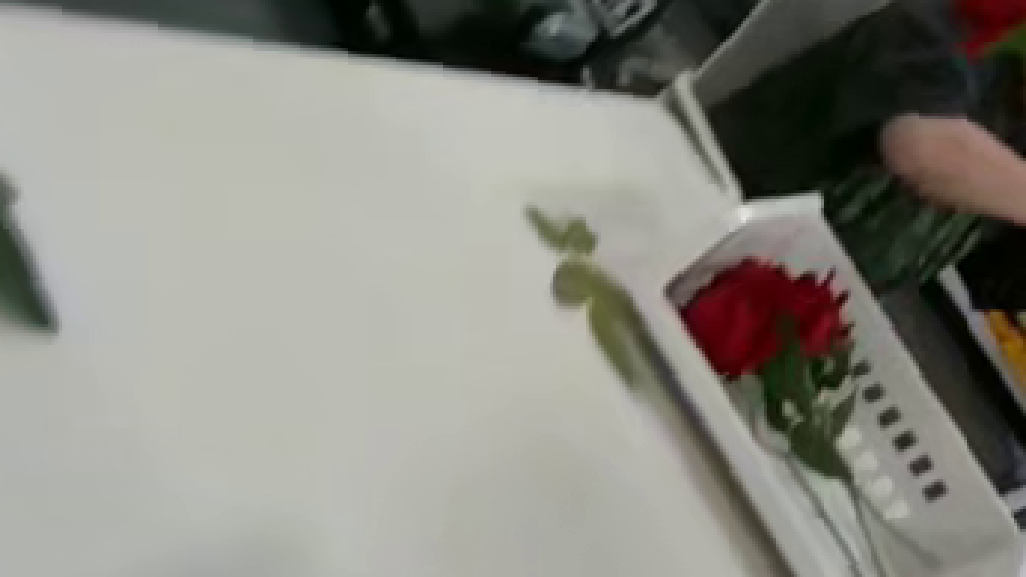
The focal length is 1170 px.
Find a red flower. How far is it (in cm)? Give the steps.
Location: (744, 316)
Edges: (750, 258), (775, 356)
Size in pixels = √((775 − 750)² + (356 − 258)²) = 101 px
True size ≈ 8.3 cm
Depth = focal length × true size ÷ size in pixels = 1170 × 8.3 ÷ 101 = 96.1 cm
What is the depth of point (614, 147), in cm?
109.9
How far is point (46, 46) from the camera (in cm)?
55.5
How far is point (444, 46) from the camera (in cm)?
249.8
